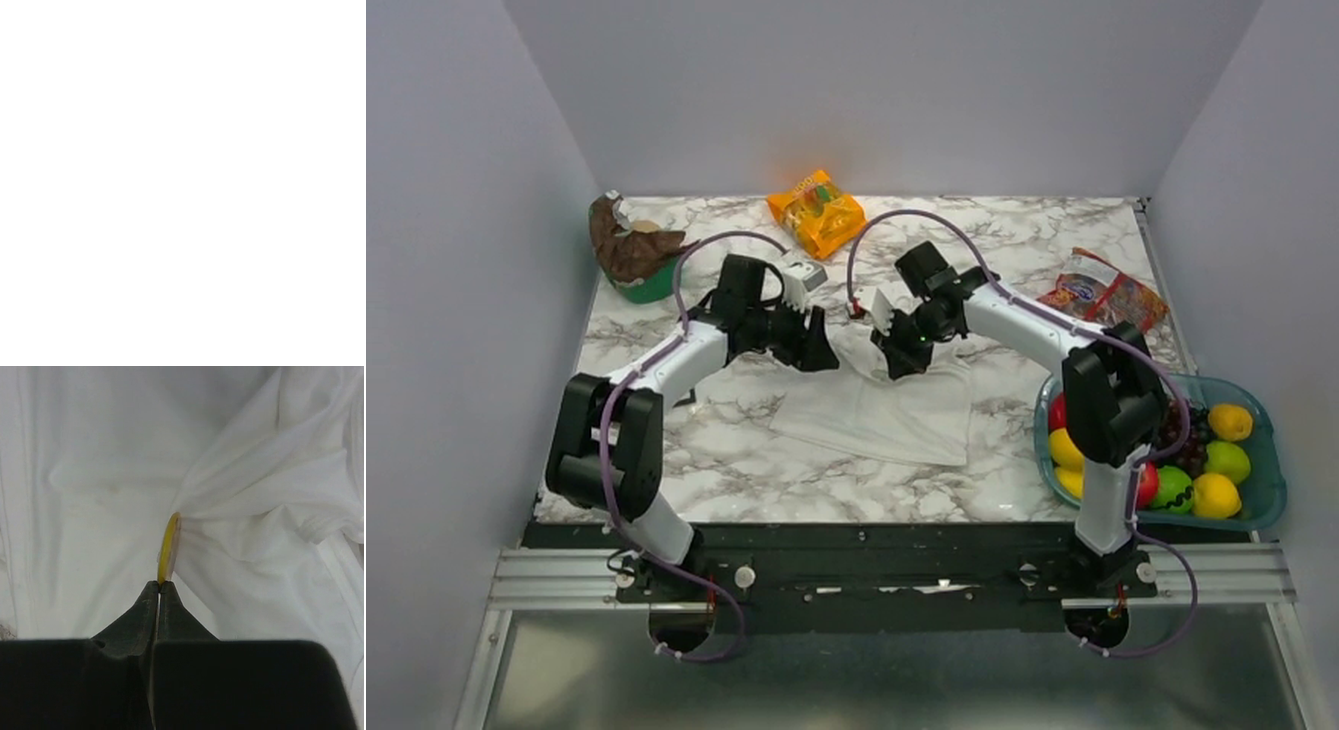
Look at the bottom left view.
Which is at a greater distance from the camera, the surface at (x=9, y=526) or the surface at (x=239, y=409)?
The surface at (x=9, y=526) is farther.
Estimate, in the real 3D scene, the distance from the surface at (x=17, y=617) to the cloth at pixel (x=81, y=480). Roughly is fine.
~12 centimeters
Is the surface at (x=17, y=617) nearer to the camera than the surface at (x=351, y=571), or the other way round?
That's the surface at (x=351, y=571).
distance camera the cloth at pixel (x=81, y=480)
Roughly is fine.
Around 20 centimeters.
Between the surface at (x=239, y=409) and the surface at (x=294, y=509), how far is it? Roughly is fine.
About 7 centimeters apart.
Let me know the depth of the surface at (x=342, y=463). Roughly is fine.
Looks like 17 centimeters.
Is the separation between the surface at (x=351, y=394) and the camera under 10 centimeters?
No.
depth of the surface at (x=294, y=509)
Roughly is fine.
Estimated at 18 centimeters.
